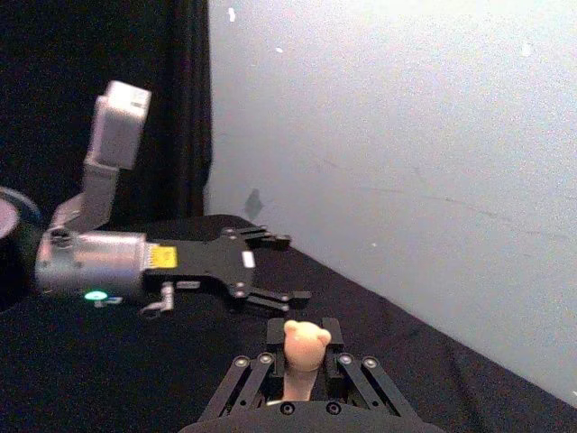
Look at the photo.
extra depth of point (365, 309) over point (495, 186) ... 3.9 inches.
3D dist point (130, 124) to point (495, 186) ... 15.9 inches.
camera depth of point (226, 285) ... 12.1 inches.
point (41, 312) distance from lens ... 17.3 inches.
